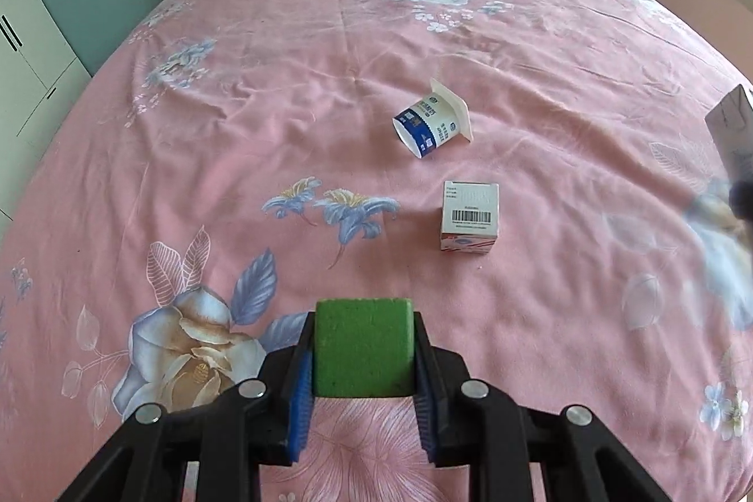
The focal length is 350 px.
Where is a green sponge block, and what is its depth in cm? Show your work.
Location: (363, 346)
Edges: (313, 348), (414, 348)
Size in the image = 414 − 313 = 101 px
True size ≈ 2.8 cm
Distance = focal length × true size / size in the image = 350 × 2.8 / 101 = 9.7 cm
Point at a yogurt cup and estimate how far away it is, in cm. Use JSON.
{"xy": [432, 123], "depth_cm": 31.6}
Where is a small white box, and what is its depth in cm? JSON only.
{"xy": [469, 216], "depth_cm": 24.8}
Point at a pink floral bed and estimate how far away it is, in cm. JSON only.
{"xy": [305, 58], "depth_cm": 50.6}
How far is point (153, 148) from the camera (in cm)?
46.1
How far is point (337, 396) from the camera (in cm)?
8.9
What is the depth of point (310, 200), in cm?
34.1
